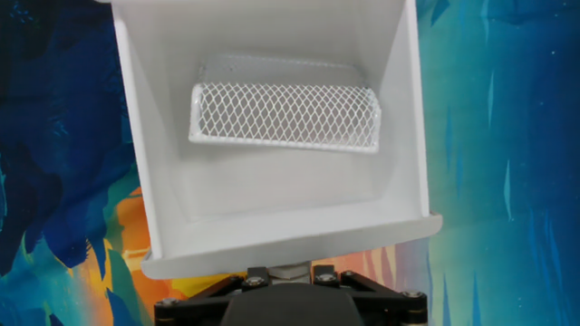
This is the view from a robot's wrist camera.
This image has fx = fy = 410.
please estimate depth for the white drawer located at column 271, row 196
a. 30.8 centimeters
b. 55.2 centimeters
a
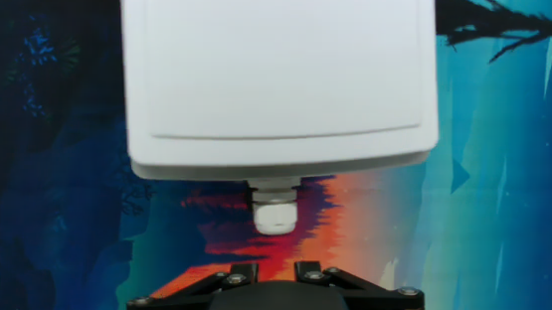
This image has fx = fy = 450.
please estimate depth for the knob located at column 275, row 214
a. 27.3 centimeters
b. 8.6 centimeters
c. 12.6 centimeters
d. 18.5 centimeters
a
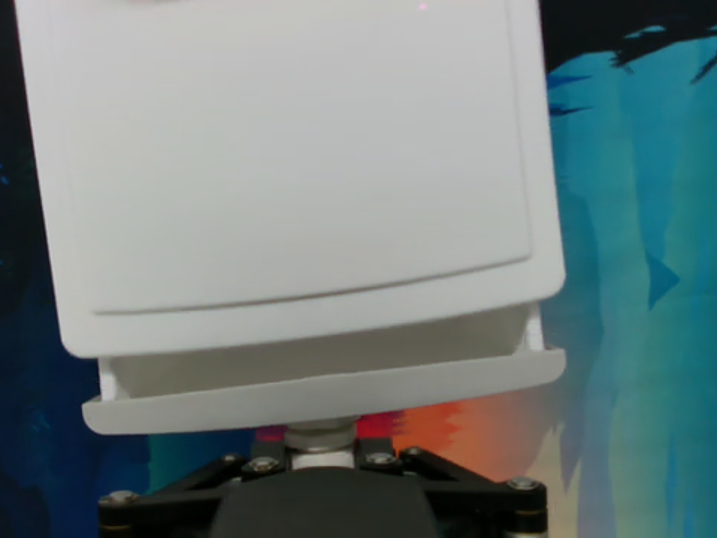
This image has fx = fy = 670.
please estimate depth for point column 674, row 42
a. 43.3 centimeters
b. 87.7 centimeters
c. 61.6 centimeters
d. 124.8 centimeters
a
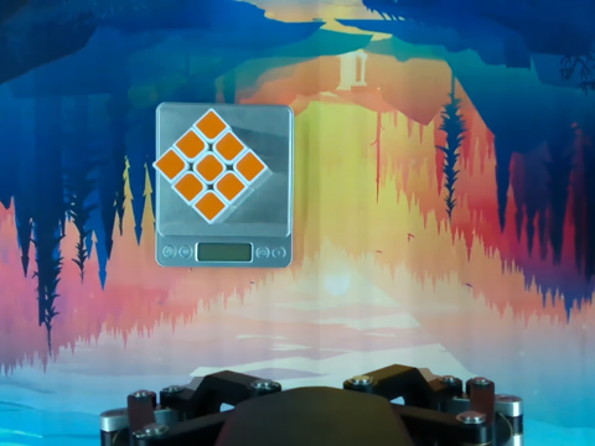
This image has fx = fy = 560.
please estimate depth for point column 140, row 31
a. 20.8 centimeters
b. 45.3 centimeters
b
